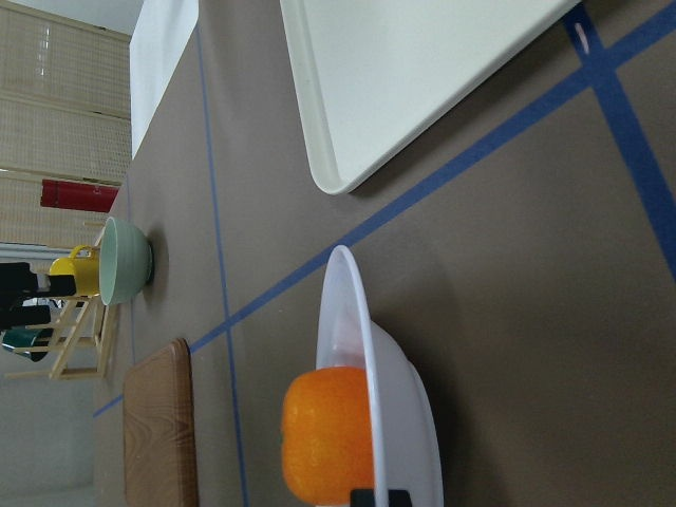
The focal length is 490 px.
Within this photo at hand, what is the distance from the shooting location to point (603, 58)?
0.20 metres

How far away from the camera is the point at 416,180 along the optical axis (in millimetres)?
282

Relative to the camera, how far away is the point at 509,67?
233mm

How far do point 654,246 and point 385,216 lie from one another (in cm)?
15.4

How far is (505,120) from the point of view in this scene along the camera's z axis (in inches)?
9.20

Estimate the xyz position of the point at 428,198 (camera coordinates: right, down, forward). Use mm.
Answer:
(50, -30, 273)

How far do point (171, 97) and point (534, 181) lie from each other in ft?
2.03

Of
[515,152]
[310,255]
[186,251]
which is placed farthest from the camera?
[186,251]

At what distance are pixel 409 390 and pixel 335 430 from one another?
48 mm

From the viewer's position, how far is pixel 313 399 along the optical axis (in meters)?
0.22

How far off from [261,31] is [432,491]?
1.413 ft

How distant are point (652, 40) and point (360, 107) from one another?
17.8cm

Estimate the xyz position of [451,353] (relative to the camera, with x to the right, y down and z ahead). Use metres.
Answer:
(0.058, 0.052, 0.253)

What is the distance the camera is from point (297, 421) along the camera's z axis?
22.3 cm

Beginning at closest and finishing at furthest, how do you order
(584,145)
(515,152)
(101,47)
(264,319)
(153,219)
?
(584,145) → (515,152) → (264,319) → (153,219) → (101,47)

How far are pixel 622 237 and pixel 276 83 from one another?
1.078 ft

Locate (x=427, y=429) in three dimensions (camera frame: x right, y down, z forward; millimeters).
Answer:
(32, 66, 180)

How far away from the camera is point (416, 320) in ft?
0.90

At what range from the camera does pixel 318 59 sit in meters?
0.37

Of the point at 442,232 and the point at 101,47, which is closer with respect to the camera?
the point at 442,232

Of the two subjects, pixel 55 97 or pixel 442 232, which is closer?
pixel 442 232

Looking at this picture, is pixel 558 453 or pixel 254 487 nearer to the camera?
pixel 558 453

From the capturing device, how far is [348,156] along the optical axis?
13.12 inches
